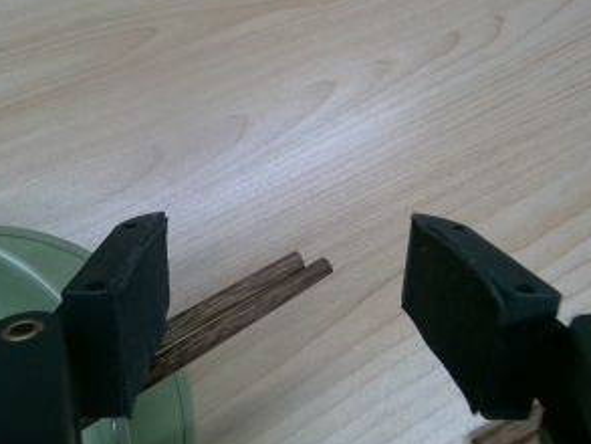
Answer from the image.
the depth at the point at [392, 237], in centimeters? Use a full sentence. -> The distance from the camera to the point at [392, 237] is 20 cm.
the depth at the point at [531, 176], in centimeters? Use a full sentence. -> The distance from the camera to the point at [531, 176] is 23 cm.
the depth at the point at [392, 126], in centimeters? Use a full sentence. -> The distance from the camera to the point at [392, 126] is 22 cm.
